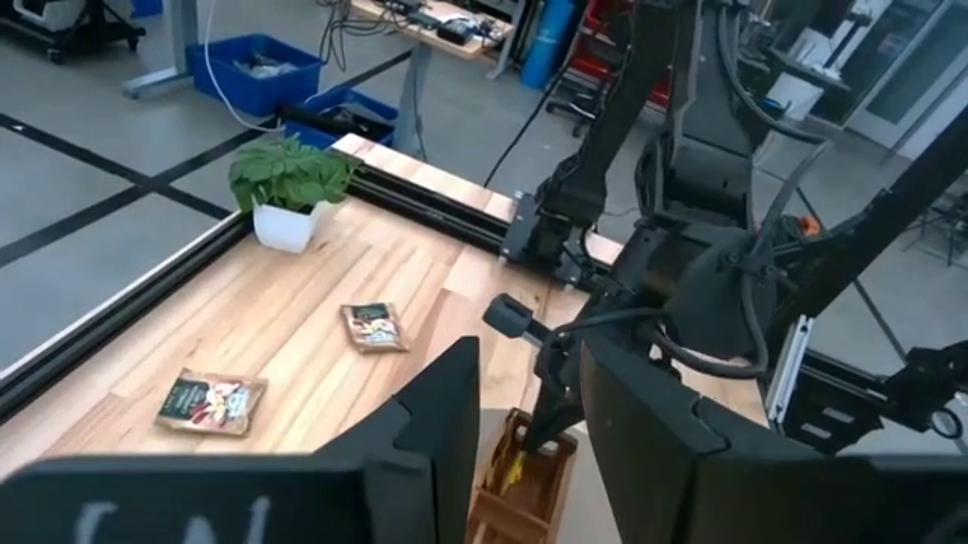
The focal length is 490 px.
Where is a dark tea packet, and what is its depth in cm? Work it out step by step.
Position in the image: (209, 405)
Opposite edges: (166, 397), (255, 408)
Apparent span = √((255 − 166)² + (408 − 397)²) = 90 px
Real span ≈ 7.5 cm
Depth = focal length × real span / apparent span = 490 × 7.5 / 90 = 40.8 cm
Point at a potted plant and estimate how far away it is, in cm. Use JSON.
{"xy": [291, 179], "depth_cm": 53.7}
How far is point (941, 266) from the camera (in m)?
3.971
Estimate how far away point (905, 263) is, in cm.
378.7
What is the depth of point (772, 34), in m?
3.449
